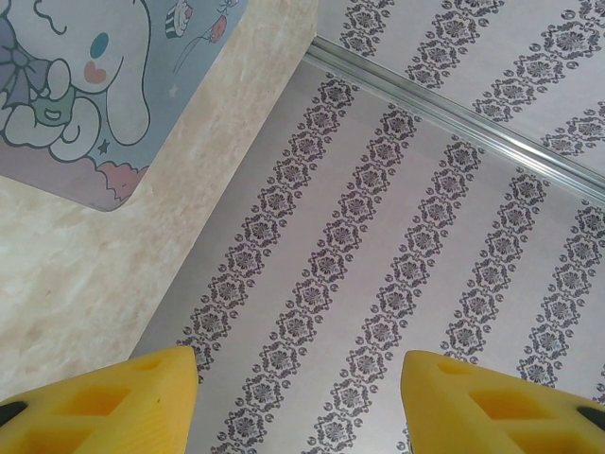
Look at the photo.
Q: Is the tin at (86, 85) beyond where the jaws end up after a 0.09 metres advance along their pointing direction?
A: No
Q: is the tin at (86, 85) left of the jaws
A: Yes
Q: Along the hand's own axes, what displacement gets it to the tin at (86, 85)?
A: Left: 0.064 metres, up: 0.062 metres, forward: 0.048 metres
